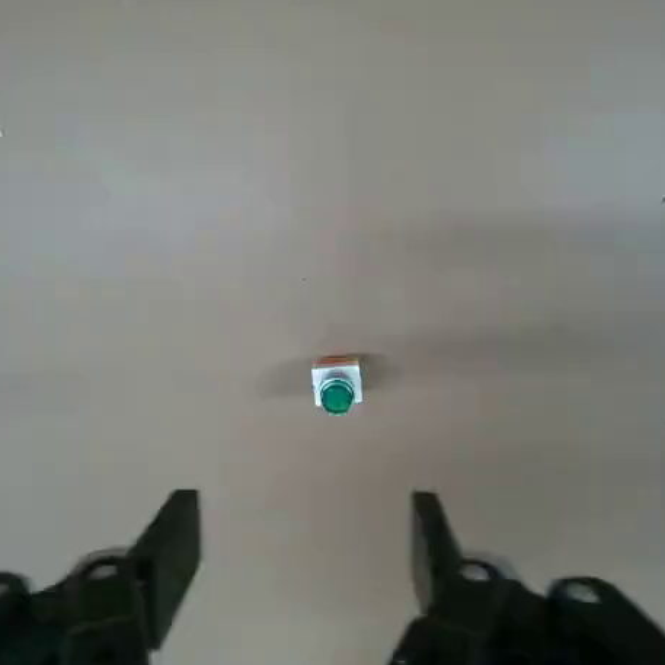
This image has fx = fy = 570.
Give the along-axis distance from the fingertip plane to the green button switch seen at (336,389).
roughly 247 millimetres
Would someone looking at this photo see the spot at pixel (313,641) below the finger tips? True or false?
true
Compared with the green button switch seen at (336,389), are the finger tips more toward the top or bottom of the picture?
bottom
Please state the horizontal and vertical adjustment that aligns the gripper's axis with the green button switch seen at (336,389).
right by 4 millimetres, down by 22 millimetres
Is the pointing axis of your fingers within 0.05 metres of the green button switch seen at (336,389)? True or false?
true
